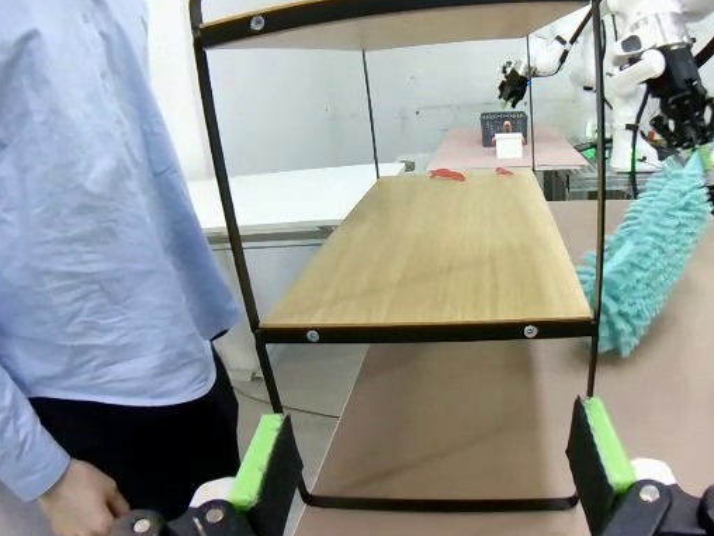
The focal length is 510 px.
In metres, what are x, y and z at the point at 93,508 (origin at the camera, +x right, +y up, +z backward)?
(-0.254, -0.227, -0.403)

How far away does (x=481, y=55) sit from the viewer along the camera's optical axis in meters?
3.236

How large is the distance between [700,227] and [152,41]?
75.51 inches

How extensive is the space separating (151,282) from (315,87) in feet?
9.907

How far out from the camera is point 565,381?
1.508 ft

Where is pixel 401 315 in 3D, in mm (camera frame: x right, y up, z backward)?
(26, -28, -295)

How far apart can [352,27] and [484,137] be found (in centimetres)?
200.8

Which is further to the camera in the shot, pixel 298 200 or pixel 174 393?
pixel 298 200

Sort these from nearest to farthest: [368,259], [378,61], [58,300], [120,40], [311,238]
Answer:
[368,259] < [58,300] < [120,40] < [311,238] < [378,61]

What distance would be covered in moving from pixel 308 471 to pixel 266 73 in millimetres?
1954

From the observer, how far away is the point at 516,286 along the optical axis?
1.009 feet

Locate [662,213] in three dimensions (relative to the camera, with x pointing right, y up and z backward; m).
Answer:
(0.354, 0.064, -0.515)

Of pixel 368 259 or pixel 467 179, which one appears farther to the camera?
pixel 467 179

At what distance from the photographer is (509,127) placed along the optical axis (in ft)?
6.653

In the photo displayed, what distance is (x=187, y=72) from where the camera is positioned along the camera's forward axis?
5.852ft

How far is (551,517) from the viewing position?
31.6cm

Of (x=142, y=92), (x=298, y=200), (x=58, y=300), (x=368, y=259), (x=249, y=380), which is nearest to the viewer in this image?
(x=368, y=259)

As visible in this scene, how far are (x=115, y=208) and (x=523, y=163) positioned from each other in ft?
5.266

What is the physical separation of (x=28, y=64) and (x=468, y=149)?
6.390 ft

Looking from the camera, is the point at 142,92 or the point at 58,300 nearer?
the point at 58,300

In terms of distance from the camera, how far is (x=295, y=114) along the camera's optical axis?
2.929 m

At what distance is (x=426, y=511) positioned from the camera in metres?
0.346

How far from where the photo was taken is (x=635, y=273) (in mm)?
477
